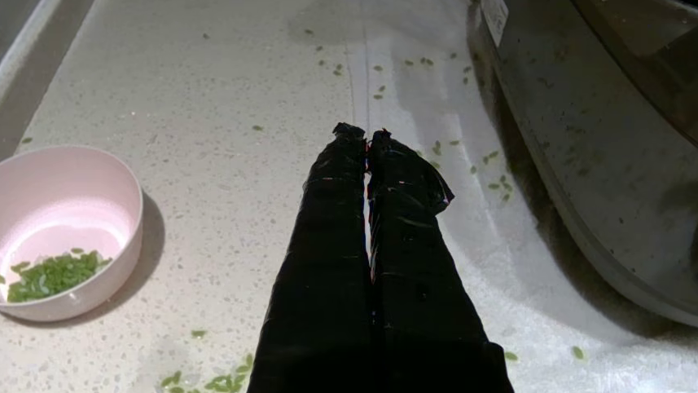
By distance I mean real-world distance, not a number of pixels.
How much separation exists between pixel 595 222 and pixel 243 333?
0.21m

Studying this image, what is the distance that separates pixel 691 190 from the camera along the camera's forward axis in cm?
24.0

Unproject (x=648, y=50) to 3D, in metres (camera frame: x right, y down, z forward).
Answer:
(0.135, -0.065, 0.247)

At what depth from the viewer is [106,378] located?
0.29 m

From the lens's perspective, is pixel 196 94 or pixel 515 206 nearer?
pixel 515 206

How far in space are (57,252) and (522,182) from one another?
1.092 ft

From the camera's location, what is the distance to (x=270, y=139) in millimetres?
421

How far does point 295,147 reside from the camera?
417 mm

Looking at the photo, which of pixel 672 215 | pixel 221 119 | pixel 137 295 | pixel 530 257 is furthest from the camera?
pixel 221 119

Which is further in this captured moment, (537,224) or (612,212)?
(537,224)

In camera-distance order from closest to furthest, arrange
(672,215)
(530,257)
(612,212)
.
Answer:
(672,215) < (612,212) < (530,257)

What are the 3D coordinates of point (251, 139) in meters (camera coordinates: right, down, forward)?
(-0.078, -0.045, 0.420)

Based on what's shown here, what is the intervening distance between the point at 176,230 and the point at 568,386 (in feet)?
0.86

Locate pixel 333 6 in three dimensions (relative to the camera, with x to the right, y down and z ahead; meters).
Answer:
(-0.016, -0.195, 0.546)

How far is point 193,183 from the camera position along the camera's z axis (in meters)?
0.39

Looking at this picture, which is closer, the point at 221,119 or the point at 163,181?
the point at 163,181

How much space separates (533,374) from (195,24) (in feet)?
1.40

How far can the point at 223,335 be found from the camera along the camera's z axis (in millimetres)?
316

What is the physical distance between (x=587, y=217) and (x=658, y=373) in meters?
0.10

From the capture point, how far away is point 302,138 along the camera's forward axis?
424 millimetres

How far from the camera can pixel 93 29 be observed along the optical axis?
0.50m

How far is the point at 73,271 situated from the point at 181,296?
2.81 inches

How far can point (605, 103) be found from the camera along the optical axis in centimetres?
27.6
